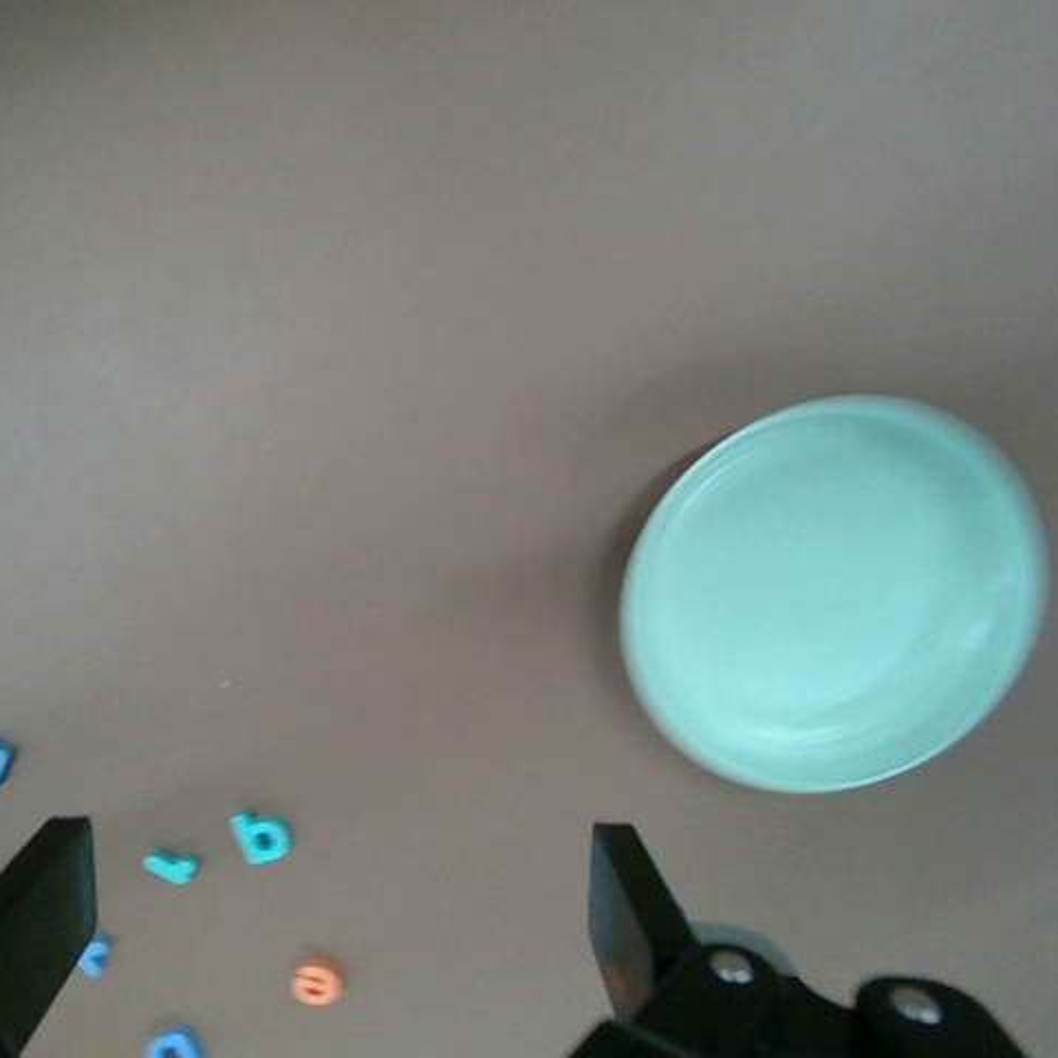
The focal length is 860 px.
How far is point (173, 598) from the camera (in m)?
0.452
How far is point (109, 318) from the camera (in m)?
0.423
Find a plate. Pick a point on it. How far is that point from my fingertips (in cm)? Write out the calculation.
Where the fingertips would meet: at (350, 842), depth ≈ 16.4 cm
Plate: at (834, 589), depth ≈ 43.3 cm
Forward = object depth − fingertip depth = 43.3 − 16.4 = 26.9 cm
Right of the fingertips ≈ 22.9 cm
Down from the fingertips ≈ -3.1 cm
Distance = √(forward² + right² + down²) = √(26.9² + 22.9² + (-3.1)²) = 35.5 cm
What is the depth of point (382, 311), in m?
0.416
